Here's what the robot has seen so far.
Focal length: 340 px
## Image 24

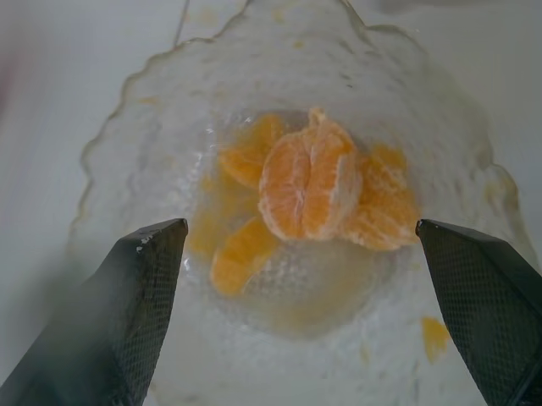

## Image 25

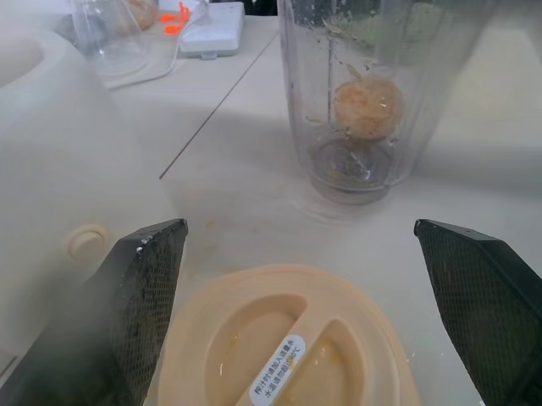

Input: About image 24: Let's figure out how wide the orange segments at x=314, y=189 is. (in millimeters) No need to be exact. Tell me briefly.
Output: Somewhere near 47 millimetres.
